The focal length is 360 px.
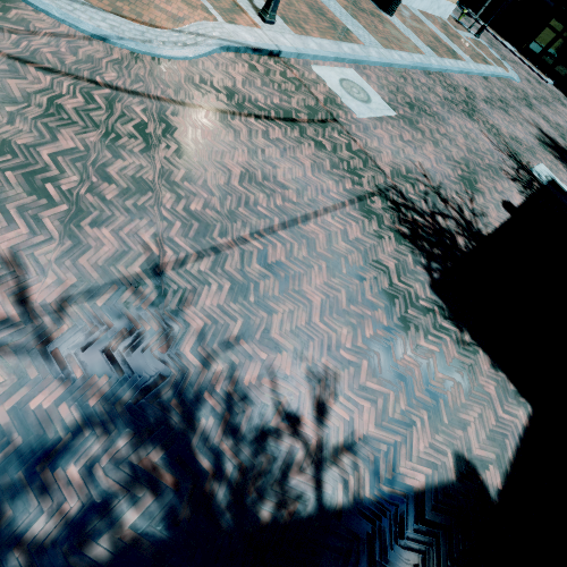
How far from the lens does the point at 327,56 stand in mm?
10010

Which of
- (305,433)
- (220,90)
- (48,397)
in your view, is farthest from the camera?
(220,90)

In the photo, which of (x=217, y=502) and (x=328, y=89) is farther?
(x=328, y=89)

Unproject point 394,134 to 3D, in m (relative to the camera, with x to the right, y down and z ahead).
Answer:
(2.95, -4.00, 9.53)

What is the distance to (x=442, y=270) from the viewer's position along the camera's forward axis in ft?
23.1

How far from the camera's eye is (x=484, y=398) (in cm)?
565

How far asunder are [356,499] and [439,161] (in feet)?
29.4

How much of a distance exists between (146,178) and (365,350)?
151 inches

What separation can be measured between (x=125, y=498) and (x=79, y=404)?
2.88 ft

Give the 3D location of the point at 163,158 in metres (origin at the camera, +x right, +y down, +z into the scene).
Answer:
(-1.77, -1.86, 5.26)

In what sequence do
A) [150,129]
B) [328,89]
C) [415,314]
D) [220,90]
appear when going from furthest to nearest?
[328,89], [220,90], [415,314], [150,129]

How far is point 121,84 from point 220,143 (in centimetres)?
180

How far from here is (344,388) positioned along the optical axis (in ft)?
15.0

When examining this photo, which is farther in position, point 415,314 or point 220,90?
point 220,90

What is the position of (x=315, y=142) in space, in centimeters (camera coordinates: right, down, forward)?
(67, -296, 745)

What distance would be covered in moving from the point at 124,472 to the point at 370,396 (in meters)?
2.91

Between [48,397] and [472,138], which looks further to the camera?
[472,138]

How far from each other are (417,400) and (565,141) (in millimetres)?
22034

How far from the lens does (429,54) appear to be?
1564 cm

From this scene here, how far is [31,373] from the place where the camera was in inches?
126

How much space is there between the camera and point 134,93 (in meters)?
5.73

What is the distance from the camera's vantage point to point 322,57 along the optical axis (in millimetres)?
9927

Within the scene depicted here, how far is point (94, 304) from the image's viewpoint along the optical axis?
3741 millimetres
